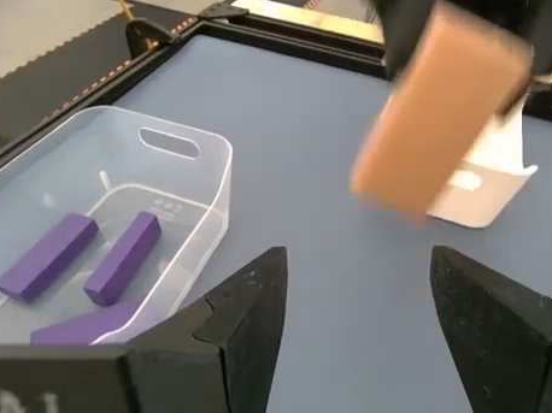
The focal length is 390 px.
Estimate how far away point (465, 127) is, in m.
0.120
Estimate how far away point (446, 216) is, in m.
0.370
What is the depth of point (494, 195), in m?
0.334
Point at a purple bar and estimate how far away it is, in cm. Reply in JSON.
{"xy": [45, 261], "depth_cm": 28.6}
